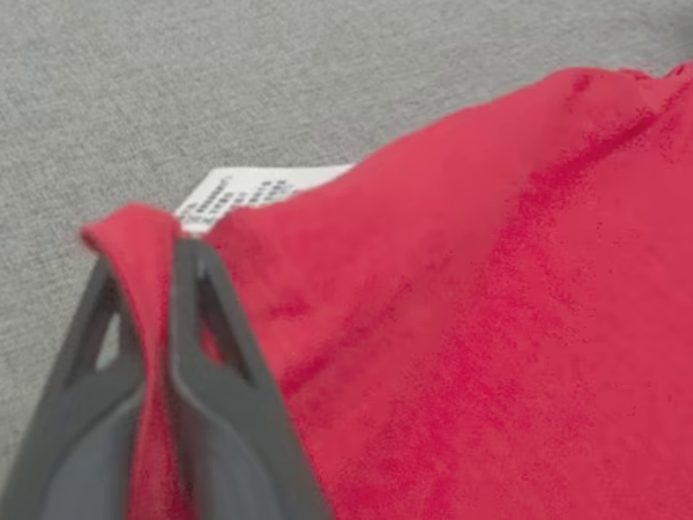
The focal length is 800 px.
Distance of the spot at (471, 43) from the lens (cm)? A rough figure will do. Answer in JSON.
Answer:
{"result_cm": 27}
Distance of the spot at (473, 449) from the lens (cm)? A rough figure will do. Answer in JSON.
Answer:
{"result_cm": 17}
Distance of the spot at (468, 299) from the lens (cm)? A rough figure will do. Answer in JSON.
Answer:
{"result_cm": 19}
